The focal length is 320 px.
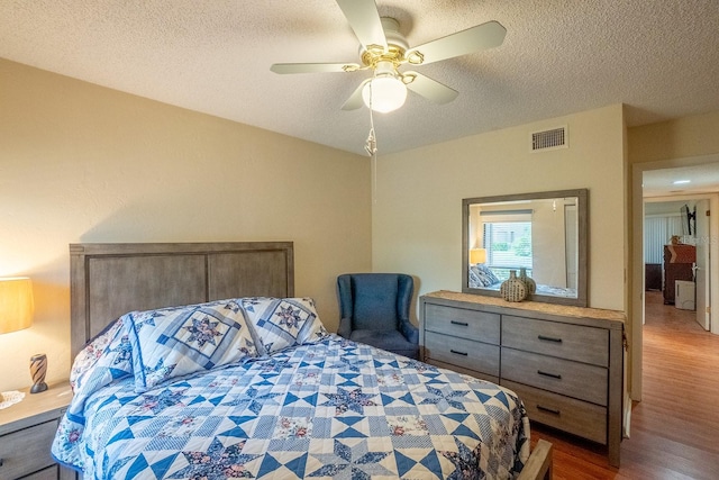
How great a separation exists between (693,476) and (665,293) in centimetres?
648

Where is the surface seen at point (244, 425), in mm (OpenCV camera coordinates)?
(-448, 722, 1263)

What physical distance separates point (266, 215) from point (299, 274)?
646 mm

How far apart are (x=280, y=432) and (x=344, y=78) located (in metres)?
1.83

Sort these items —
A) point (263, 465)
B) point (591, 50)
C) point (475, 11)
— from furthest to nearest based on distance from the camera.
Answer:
point (591, 50), point (475, 11), point (263, 465)

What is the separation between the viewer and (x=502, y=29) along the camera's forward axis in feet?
3.83

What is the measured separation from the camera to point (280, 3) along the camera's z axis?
1.32m

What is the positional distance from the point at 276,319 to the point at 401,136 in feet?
6.57

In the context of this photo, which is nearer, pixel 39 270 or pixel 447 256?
pixel 39 270

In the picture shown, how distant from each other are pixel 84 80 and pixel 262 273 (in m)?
1.70

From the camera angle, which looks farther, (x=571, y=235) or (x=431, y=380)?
(x=571, y=235)

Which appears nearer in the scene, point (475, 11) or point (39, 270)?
point (475, 11)

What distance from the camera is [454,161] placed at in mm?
3211

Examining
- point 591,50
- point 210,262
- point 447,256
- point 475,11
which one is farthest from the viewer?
point 447,256

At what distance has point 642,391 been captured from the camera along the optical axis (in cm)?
295

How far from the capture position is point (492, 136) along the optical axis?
2.95 metres

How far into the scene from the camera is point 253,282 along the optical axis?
268cm

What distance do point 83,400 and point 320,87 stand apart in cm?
208

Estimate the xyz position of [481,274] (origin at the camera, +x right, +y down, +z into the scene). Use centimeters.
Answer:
(114, 32, 302)

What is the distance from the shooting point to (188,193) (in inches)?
95.1

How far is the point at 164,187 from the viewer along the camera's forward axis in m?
2.30

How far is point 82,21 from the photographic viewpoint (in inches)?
56.7

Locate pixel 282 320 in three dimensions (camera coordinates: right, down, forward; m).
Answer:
(-0.53, 0.56, 2.23)
